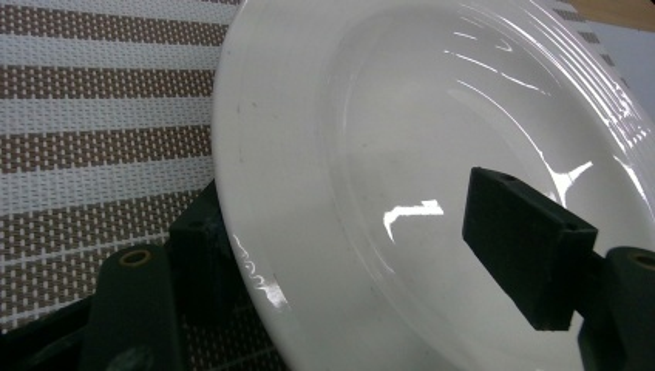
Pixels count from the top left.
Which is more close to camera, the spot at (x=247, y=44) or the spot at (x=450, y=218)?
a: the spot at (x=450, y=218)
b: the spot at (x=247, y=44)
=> b
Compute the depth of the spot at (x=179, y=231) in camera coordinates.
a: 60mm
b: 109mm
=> a
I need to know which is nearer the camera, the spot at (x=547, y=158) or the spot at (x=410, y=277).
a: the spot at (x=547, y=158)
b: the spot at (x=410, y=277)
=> b
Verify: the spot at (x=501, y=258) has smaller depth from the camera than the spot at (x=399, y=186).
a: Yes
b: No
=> a
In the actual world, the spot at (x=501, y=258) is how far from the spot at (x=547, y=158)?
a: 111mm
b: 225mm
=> a
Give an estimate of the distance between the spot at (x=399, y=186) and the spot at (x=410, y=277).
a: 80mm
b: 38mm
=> b
